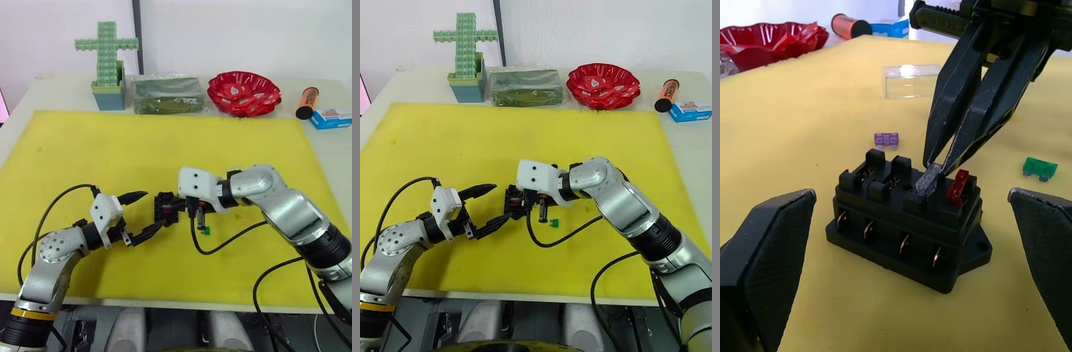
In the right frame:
**Question:** Taking 41 cm as the threshold, is the purple fuse @ [886, 139] beyond it from the camera? (Y/N)
**Answer:** N.

**Question:** Tell me the distance from the camera to the green fuse @ [1039, 167].
**Answer:** 18.9 cm.

**Question:** So which is further, the surface at [766, 269] or the grey-white fuse @ [928, 180]?
**Answer:** The grey-white fuse @ [928, 180].

**Question:** I want to know how far the black fuse box @ [903, 224] is from the camera.
**Answer:** 12.7 cm.

